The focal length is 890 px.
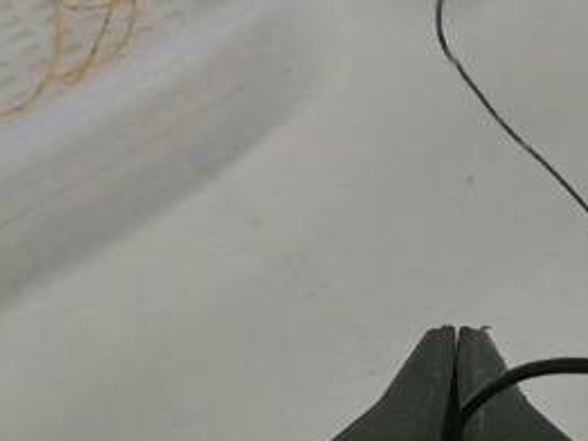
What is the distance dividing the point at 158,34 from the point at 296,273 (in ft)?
0.437

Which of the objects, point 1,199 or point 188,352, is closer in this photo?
point 188,352

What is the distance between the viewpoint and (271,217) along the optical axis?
40.0cm

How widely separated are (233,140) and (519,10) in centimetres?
15.2

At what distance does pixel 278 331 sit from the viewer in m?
0.381

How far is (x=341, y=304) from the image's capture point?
0.382 metres

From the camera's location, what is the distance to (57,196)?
414 mm

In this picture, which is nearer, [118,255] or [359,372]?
[359,372]

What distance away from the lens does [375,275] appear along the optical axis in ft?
1.261

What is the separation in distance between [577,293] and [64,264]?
0.727 ft

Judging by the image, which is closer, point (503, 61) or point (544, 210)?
point (544, 210)

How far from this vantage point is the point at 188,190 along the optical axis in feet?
1.342

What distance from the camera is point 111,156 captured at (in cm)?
41.8

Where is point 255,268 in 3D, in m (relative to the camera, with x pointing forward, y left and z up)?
(0.392, 0.015, -0.021)

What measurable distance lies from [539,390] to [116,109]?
7.81 inches

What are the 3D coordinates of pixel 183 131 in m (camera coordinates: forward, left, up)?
(0.419, 0.048, 0.040)

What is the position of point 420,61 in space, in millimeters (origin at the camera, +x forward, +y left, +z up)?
(420, -60, 76)

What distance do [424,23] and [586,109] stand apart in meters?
0.089

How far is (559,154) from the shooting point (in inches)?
15.55

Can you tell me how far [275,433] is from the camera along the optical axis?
0.365m

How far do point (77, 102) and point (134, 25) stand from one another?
13.7 centimetres
